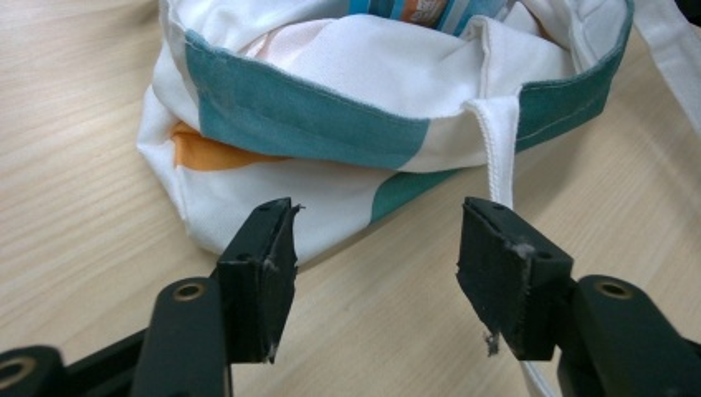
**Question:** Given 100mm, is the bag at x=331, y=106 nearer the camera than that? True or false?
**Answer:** false

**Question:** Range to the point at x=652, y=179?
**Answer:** 229mm from the camera.

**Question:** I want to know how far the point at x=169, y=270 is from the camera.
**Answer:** Estimated at 150mm.

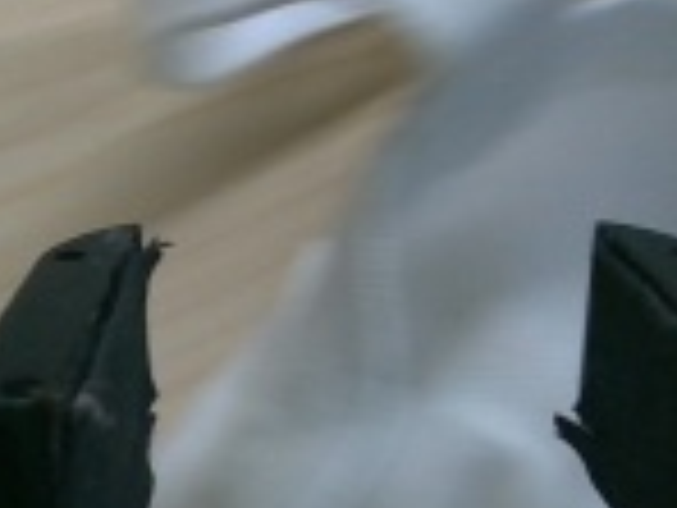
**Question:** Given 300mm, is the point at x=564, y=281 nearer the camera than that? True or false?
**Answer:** true

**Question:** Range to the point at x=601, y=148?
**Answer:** 202mm from the camera.

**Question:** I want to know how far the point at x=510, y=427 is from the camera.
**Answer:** Estimated at 170mm.

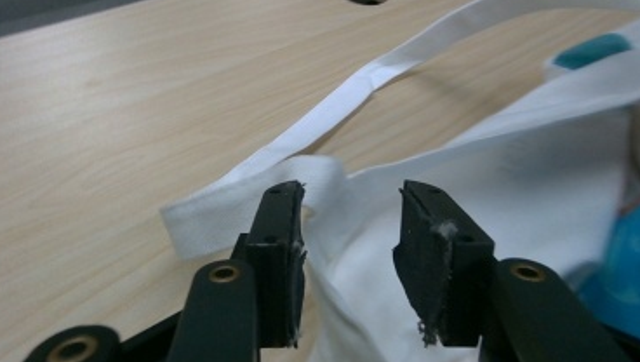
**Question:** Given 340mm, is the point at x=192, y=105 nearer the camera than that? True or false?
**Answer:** true

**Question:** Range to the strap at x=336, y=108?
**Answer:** 259mm from the camera.

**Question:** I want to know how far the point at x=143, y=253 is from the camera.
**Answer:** Estimated at 188mm.

